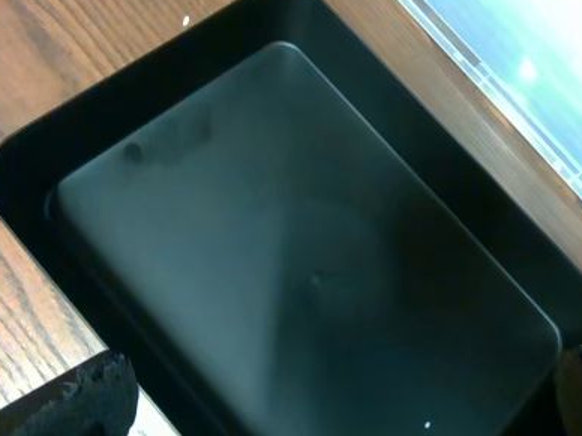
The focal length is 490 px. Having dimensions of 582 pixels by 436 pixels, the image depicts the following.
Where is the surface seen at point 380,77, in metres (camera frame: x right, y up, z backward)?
(0.048, 0.076, -0.256)

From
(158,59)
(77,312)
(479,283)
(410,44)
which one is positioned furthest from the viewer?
(410,44)

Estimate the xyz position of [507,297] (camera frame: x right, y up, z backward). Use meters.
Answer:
(0.121, -0.045, -0.263)

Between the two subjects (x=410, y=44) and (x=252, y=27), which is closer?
(x=252, y=27)

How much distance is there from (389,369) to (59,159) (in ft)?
0.637

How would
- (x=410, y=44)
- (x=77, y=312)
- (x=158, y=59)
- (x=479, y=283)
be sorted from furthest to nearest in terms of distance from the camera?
(x=410, y=44)
(x=479, y=283)
(x=158, y=59)
(x=77, y=312)

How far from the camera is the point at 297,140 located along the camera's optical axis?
276mm

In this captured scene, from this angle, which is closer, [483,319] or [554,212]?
[483,319]

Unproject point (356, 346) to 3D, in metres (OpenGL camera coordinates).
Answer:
(0.034, -0.066, -0.249)

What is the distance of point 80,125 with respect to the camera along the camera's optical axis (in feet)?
0.790

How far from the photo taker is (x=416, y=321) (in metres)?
0.255

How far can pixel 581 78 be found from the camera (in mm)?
251

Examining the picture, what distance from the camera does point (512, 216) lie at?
0.243 meters

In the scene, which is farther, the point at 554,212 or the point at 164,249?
the point at 554,212

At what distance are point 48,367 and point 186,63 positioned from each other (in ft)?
0.530

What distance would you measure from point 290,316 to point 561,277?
0.467 ft

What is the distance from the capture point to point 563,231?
278mm

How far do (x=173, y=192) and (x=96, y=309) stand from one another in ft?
0.222

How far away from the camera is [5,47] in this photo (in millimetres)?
277

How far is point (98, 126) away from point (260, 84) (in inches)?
3.54

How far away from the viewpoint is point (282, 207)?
0.265 meters

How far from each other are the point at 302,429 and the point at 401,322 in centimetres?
7.2

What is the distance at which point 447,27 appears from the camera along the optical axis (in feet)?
0.998
